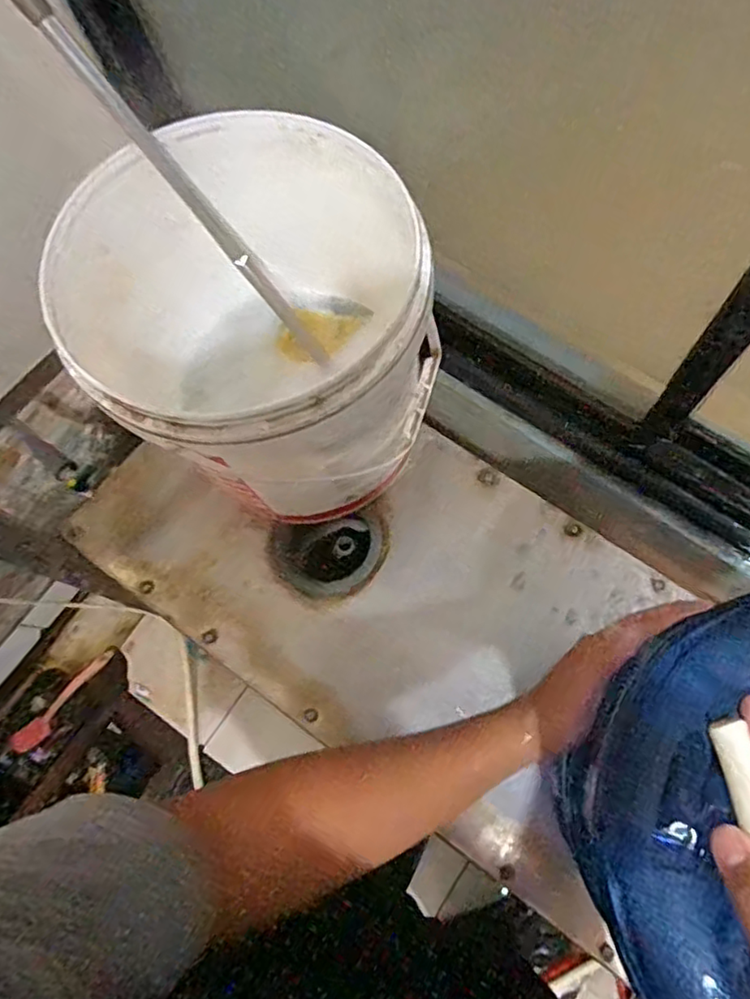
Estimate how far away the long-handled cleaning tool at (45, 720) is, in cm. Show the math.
Edges: (9, 752), (115, 652)
Real span across the line of sight ~ 31.8 cm
Span in the image = sqrt((115 - 9)**2 + (752 - 652)**2) = 146 px
Focal length ~ 630 px
Depth = focal length * real span / span in the image = 630 * 31.8 / 146 = 137.2 cm
